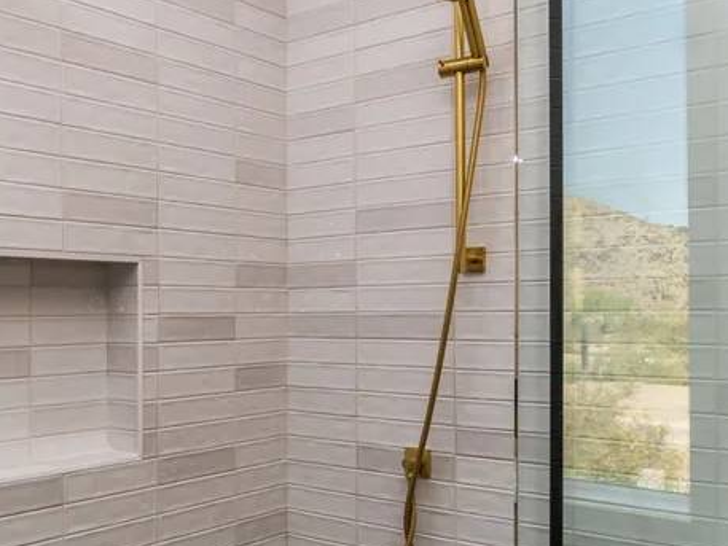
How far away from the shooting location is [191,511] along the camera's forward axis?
171 cm

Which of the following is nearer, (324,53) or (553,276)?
(553,276)

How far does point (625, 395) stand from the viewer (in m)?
1.02

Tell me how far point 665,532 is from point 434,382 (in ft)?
2.41

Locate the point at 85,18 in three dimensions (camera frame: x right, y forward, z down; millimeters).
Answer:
(-535, 1543, -481)

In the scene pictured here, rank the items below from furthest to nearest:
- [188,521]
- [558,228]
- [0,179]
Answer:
[188,521]
[0,179]
[558,228]

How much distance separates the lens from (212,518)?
176 cm

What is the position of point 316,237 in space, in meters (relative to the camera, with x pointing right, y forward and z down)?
(-0.13, 1.97, -0.08)

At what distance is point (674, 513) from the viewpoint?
104 centimetres

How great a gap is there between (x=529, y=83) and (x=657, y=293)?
29 centimetres

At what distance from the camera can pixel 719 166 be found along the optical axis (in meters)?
1.11

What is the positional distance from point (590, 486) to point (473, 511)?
0.80m

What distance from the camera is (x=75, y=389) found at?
1614mm

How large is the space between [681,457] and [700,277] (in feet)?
0.71

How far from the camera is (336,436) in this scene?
191 cm

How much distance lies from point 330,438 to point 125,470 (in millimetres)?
526

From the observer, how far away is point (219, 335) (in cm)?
180

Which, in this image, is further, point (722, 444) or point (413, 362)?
point (413, 362)

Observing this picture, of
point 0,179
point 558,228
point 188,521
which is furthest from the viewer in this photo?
point 188,521

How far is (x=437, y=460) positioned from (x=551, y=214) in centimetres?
91

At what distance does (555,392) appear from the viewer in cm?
99

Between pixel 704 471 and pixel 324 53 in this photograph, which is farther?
pixel 324 53

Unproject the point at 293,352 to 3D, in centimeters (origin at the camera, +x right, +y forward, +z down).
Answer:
(-18, 198, 19)
